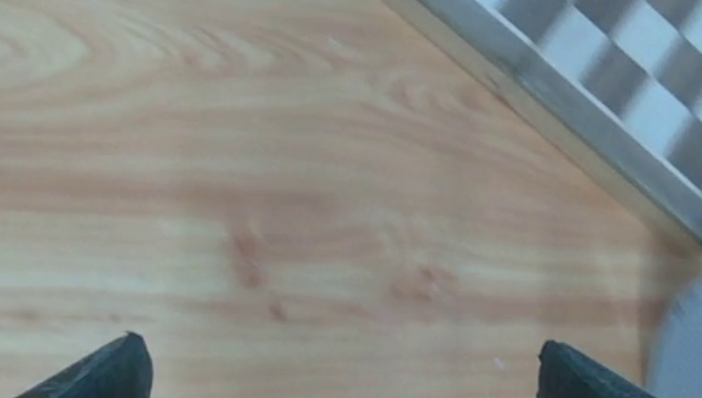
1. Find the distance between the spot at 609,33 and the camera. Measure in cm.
about 39.4 cm
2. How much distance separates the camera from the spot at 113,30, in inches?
about 14.4 in
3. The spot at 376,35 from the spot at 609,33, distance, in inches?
about 4.7 in
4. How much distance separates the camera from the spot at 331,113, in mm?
about 382 mm
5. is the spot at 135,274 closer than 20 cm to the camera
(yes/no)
no
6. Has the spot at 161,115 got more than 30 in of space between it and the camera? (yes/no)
no
